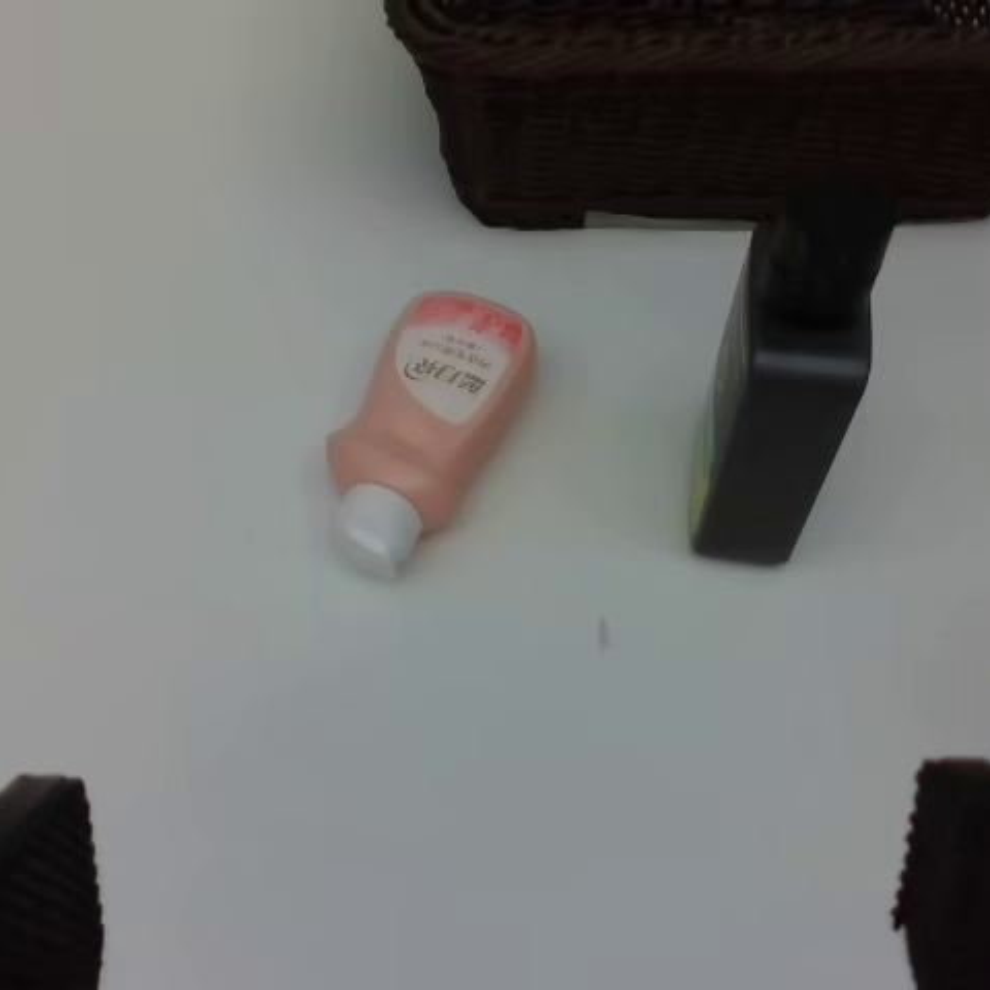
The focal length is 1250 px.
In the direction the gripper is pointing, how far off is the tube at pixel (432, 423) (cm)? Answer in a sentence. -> Measured along the approach axis, the fingertips are short of the tube at pixel (432, 423) by 30.1 cm.
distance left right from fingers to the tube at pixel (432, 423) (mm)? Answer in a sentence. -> The horizontal offset in the image from the tool tip to the tube at pixel (432, 423) is 13 mm left.
